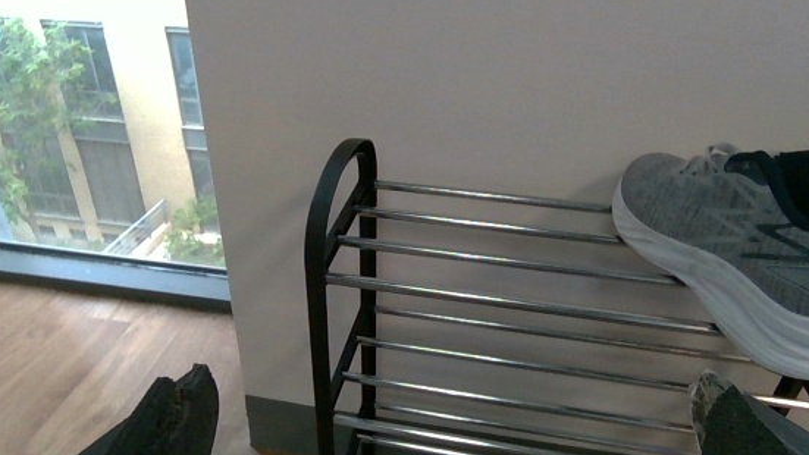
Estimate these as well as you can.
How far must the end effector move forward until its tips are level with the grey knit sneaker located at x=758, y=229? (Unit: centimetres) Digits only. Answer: 25.4
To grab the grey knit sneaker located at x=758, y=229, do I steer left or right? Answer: right
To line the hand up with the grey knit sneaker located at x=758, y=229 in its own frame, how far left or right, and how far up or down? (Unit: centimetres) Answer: right by 22.2, down by 9.7
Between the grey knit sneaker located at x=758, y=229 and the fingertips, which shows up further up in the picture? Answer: the grey knit sneaker located at x=758, y=229
